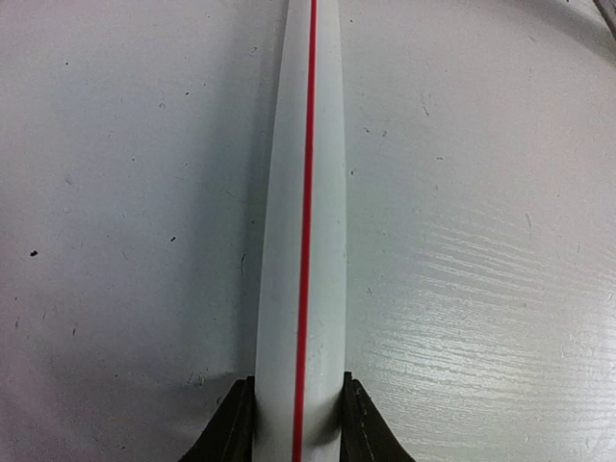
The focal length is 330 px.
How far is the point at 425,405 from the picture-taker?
3.71 inches

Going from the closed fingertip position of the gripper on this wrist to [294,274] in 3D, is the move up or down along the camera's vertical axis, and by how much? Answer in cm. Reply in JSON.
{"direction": "up", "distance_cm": 3.6}

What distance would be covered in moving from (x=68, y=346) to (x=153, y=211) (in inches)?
2.53

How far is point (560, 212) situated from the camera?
11.9 cm

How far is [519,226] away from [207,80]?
0.504ft

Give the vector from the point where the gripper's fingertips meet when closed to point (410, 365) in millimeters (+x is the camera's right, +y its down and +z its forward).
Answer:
(37, -5, 6)

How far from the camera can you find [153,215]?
11.7cm

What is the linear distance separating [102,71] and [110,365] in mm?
149

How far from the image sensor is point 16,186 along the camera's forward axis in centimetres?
12.2

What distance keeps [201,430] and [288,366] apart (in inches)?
1.54

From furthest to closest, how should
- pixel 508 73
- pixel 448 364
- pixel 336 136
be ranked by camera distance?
1. pixel 508 73
2. pixel 336 136
3. pixel 448 364

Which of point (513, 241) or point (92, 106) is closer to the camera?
point (513, 241)

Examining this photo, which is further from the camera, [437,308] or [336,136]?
[336,136]

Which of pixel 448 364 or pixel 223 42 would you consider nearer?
pixel 448 364

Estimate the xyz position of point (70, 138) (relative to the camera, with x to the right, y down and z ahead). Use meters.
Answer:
(-0.113, -0.043, 0.130)

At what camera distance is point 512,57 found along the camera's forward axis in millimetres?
154

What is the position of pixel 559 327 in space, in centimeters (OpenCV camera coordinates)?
(10.7, 4.3, 10.1)

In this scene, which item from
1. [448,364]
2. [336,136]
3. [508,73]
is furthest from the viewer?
[508,73]

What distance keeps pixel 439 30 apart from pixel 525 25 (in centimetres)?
8.9

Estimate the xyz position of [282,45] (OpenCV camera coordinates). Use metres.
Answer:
(-0.009, -0.090, 0.148)

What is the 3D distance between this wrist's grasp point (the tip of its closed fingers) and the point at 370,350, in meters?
0.026

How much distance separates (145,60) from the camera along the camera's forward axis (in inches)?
5.79

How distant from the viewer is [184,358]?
3.92 inches

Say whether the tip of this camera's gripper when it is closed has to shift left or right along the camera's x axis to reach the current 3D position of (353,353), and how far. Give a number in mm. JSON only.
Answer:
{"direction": "right", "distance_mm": 17}

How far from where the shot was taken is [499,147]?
129 mm

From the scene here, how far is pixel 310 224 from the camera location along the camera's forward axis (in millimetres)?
110

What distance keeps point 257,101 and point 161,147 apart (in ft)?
0.151
